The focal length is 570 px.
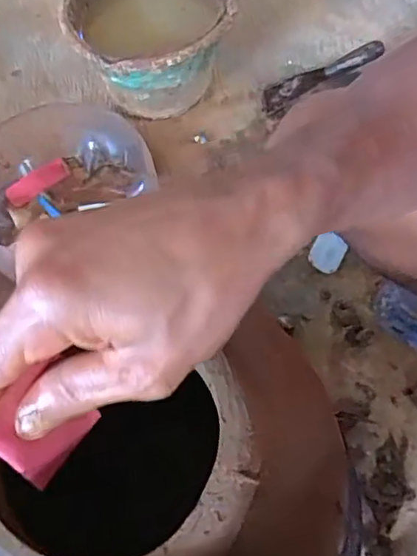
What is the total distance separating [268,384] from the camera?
358 mm

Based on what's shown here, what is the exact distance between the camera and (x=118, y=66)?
723mm

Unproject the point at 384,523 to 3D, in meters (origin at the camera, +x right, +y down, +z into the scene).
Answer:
(0.173, 0.241, 0.615)

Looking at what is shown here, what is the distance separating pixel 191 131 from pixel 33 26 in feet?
1.260

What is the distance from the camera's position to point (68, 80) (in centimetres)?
91.1

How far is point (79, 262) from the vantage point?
0.686 feet

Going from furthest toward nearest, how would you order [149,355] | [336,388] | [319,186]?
1. [336,388]
2. [319,186]
3. [149,355]

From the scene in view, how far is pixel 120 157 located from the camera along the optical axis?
2.627 feet

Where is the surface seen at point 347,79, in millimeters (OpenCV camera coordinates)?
(203, -292, 823)

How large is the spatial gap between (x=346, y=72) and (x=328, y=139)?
61.3cm

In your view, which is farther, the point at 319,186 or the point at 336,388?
the point at 336,388

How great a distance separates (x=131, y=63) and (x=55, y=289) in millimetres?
587

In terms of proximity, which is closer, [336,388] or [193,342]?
[193,342]

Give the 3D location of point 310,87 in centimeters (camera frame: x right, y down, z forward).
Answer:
(15.0, -28.5, 83.4)

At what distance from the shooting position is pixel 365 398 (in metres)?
0.674

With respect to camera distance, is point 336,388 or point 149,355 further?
point 336,388

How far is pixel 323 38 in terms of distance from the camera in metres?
0.932

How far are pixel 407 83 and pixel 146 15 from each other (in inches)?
25.27

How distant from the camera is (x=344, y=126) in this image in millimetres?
285

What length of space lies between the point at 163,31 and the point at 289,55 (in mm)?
213

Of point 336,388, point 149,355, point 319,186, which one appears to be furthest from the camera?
point 336,388

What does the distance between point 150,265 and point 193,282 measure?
1.8 cm

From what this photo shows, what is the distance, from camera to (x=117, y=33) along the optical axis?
841 millimetres
